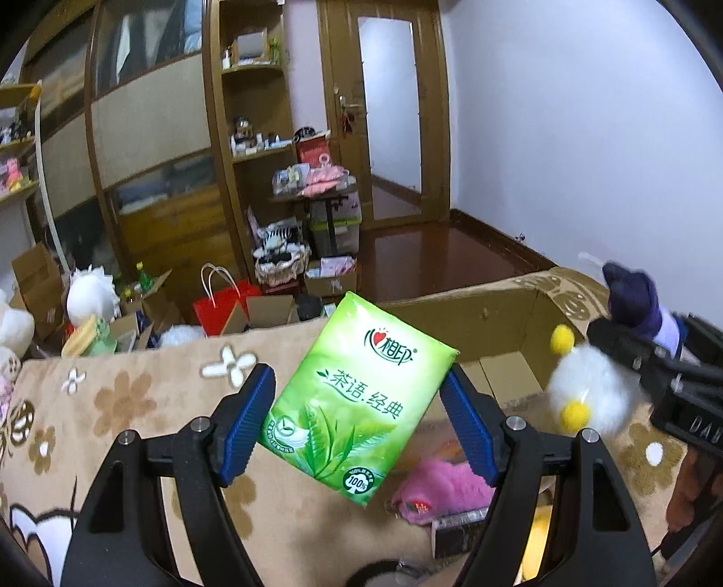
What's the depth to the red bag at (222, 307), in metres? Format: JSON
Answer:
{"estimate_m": 0.807}
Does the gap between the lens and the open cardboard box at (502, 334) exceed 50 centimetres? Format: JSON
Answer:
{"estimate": false}
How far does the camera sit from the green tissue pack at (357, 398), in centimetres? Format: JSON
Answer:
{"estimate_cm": 9.4}
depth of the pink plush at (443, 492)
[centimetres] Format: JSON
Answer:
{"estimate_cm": 18.0}
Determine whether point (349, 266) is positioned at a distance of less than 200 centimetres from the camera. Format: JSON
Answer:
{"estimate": true}
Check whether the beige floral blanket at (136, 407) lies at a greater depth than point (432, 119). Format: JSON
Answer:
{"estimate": false}
